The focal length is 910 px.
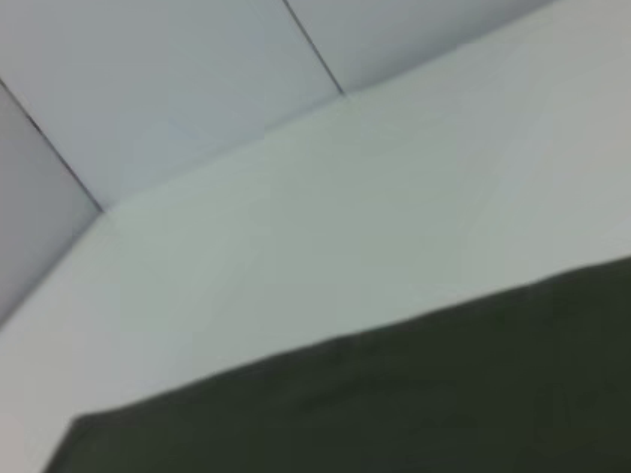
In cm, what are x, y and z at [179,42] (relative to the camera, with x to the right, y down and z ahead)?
(-15.7, -22.4, 104.2)

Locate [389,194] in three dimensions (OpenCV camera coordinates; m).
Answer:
(0.059, -0.033, 0.721)

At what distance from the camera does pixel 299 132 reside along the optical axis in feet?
3.328

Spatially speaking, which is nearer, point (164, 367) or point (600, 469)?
point (600, 469)

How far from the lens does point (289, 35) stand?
993mm

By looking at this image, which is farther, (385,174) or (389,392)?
(385,174)

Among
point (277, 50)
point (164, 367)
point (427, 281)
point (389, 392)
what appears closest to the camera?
point (389, 392)

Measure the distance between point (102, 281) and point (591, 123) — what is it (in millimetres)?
570

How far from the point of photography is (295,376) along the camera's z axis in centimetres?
56.2

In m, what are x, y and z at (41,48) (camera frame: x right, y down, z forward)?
(-0.339, -0.233, 1.111)

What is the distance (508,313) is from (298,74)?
0.591 metres

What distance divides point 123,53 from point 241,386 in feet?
1.990

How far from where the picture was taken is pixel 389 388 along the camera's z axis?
49.2 centimetres

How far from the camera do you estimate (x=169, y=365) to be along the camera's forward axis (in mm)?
693

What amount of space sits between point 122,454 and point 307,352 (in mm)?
148

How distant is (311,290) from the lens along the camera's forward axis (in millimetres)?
654

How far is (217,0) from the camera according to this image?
0.992 meters

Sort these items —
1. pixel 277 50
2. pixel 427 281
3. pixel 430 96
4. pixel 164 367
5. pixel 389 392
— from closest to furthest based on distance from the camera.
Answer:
1. pixel 389 392
2. pixel 427 281
3. pixel 164 367
4. pixel 430 96
5. pixel 277 50

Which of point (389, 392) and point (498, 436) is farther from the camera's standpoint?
point (389, 392)

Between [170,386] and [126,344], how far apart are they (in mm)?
137

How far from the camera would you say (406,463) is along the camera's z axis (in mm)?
433

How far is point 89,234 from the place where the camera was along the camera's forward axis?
1206 mm

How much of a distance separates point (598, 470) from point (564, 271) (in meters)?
0.152
